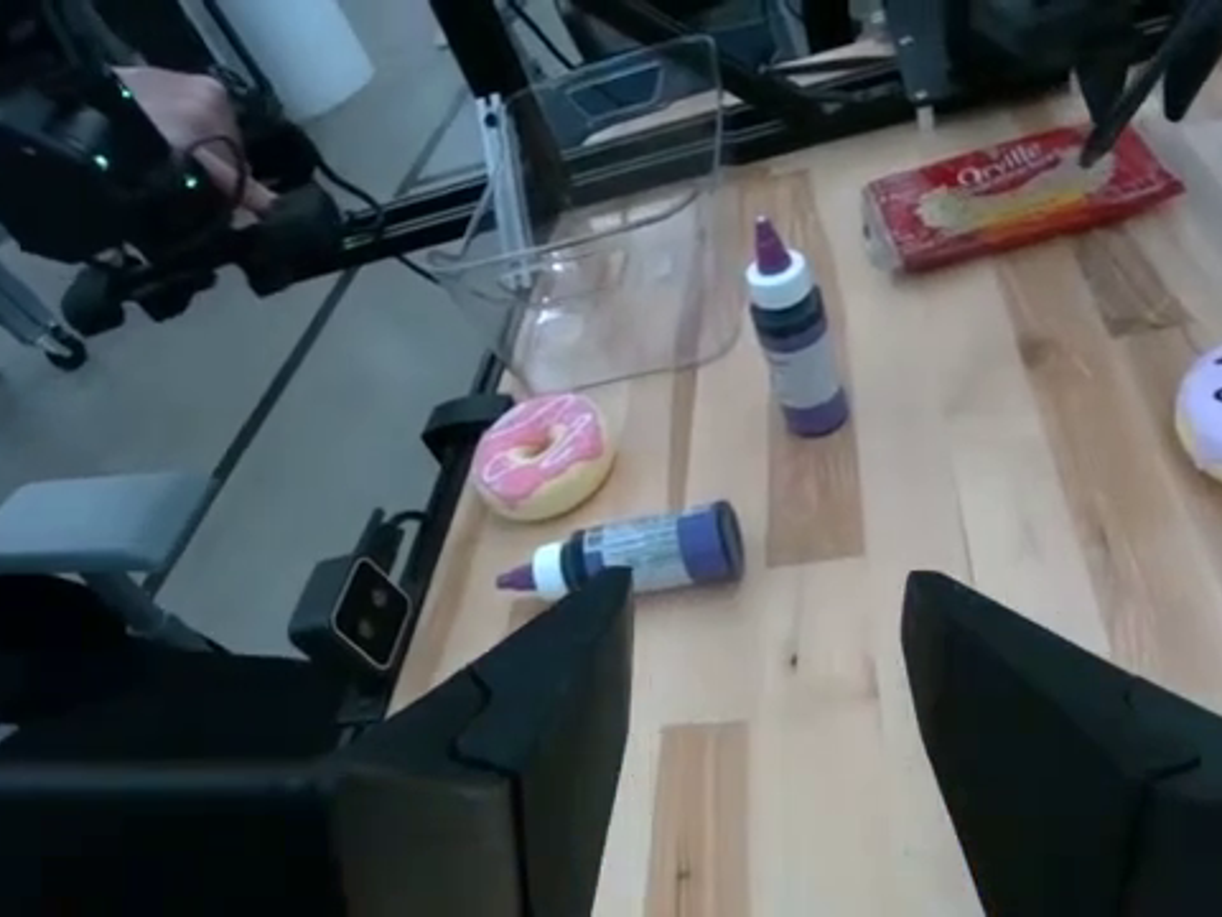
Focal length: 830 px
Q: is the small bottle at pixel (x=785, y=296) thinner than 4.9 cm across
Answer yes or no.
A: Yes
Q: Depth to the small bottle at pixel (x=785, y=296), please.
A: 37.5 cm
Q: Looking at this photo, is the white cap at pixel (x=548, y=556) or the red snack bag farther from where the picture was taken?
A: The red snack bag
